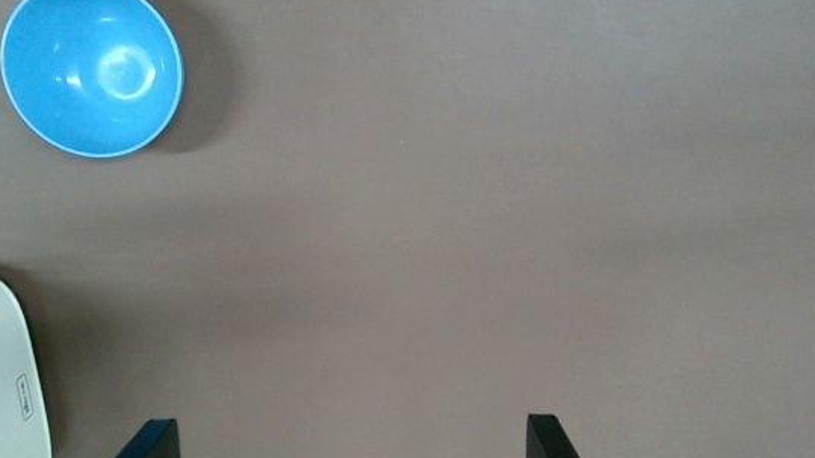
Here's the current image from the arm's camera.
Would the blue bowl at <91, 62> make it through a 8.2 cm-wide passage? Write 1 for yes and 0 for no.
0
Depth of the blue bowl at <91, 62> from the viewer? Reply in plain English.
Relative to the camera, the blue bowl at <91, 62> sits at a depth of 47.9 cm.
